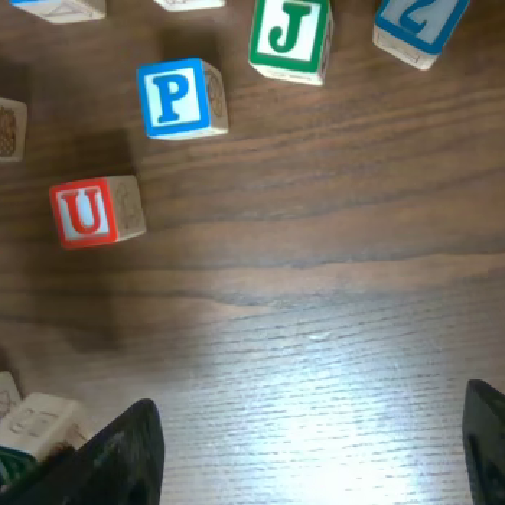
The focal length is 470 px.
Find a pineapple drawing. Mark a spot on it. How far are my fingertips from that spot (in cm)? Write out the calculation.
Where the fingertips would meet: at (297, 429), depth: about 9.5 cm
Pineapple drawing: at (6, 123), depth: about 23.2 cm
Forward = object depth - fingertip depth = 23.2 - 9.5 = 13.7 cm
Right of the fingertips: about -14.6 cm
Down from the fingertips: about -10.2 cm
Distance = sqrt(forward^2 + right^2 + down^2) = sqrt(13.7^2 + (-14.6)^2 + (-10.2)^2) = 22.5 cm
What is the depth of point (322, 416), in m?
0.254
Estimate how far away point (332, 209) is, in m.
0.232
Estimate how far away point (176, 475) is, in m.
0.274
